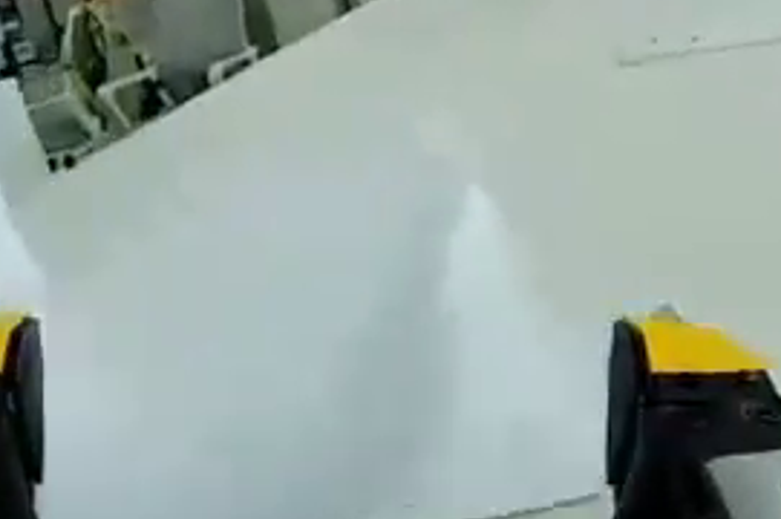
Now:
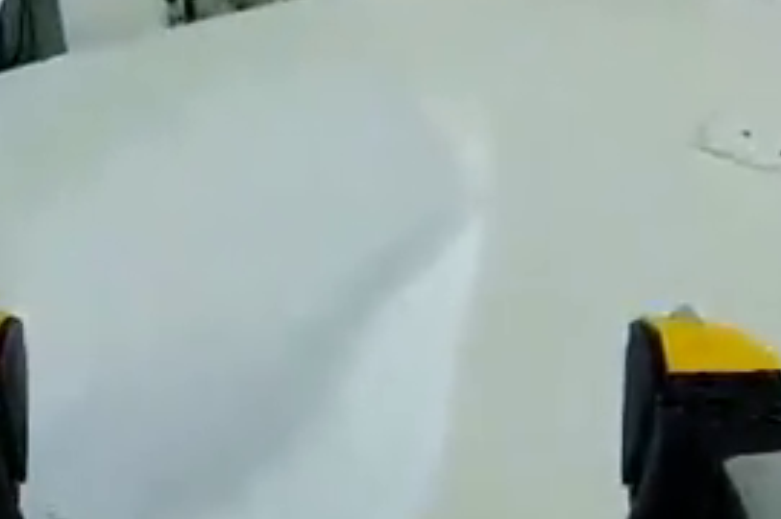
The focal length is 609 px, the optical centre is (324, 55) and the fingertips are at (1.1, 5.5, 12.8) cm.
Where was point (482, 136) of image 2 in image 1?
[436, 129]
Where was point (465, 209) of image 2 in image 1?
[460, 182]
